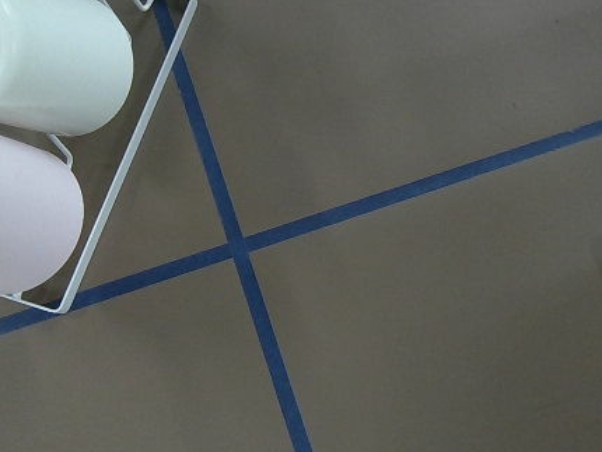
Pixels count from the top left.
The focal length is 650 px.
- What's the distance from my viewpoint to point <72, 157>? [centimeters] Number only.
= 42.1
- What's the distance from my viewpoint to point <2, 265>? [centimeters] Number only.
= 29.0
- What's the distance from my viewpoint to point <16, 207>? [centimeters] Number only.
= 27.8
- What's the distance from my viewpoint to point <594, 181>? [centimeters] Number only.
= 42.5
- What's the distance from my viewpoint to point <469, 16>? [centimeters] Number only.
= 44.6
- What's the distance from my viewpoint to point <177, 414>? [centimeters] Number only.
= 39.3
